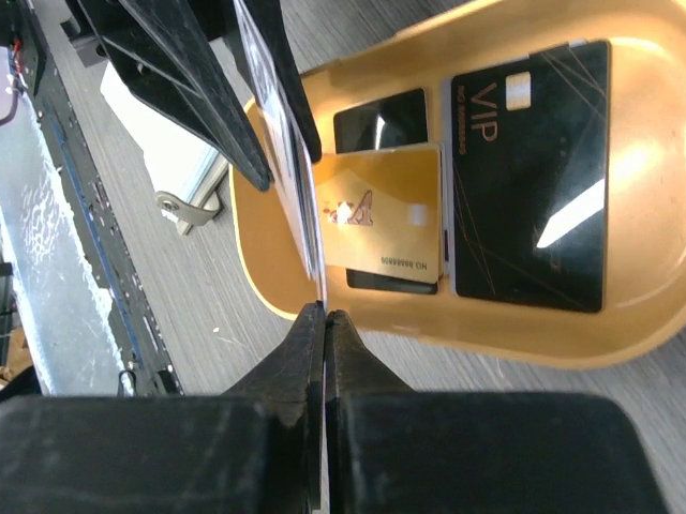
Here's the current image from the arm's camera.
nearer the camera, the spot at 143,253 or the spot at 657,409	The spot at 657,409
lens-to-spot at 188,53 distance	5.4 inches
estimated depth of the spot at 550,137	6.1 inches
